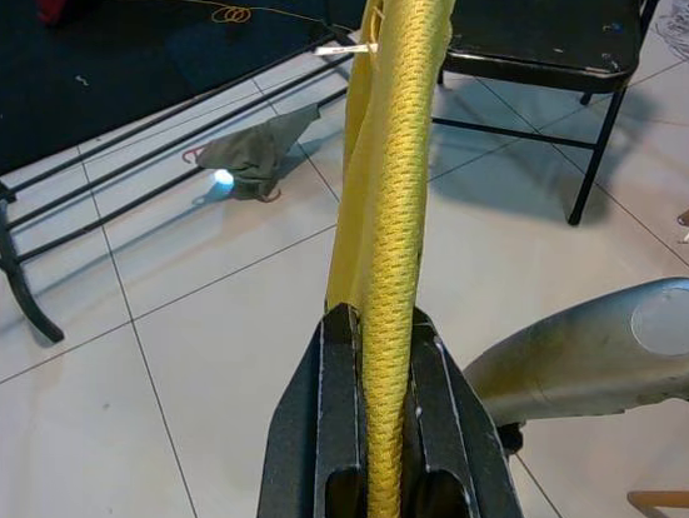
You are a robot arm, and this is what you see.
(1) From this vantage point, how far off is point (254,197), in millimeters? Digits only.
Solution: 1228
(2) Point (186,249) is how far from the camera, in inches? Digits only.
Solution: 44.5
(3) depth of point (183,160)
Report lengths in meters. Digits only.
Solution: 1.264
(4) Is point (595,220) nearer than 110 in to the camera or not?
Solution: Yes
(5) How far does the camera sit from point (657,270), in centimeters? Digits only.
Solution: 109.0
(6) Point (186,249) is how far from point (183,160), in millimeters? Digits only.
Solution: 269
